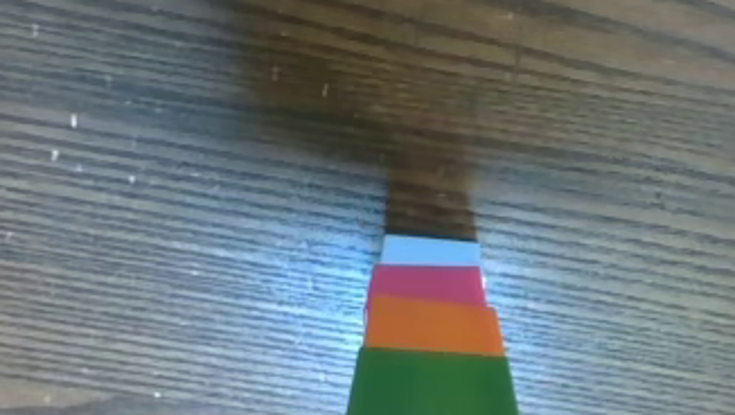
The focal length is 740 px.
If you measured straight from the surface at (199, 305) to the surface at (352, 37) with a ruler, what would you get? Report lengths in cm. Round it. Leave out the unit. 8
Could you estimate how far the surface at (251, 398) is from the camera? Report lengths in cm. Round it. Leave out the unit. 22
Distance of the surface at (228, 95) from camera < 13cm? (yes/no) No.
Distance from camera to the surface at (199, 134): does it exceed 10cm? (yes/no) Yes.
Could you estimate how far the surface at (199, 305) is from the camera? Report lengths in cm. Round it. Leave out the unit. 21
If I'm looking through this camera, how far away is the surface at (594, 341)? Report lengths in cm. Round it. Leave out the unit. 20
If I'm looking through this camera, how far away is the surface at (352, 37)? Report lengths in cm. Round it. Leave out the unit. 19
